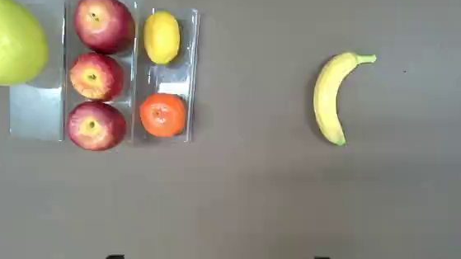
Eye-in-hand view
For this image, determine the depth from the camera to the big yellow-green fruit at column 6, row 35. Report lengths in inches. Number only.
14.5
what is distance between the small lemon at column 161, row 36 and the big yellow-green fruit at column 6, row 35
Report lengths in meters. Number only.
0.211
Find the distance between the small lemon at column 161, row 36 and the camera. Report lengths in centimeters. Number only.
51.0
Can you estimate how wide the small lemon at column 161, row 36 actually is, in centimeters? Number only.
5.8
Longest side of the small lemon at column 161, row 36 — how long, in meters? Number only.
0.084
